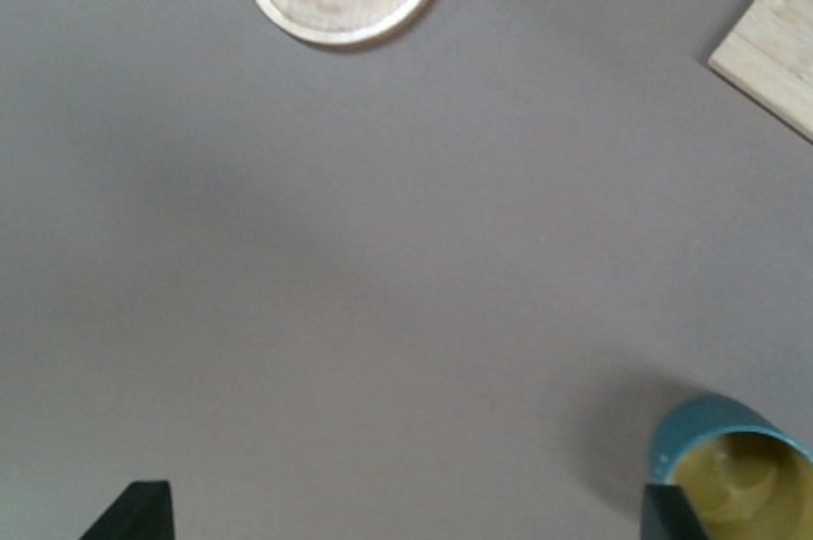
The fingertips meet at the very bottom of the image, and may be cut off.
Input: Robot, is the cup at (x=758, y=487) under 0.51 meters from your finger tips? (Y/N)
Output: Y
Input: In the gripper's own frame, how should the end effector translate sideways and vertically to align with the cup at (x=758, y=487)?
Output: 0.184 meters to the right and 0.113 meters down
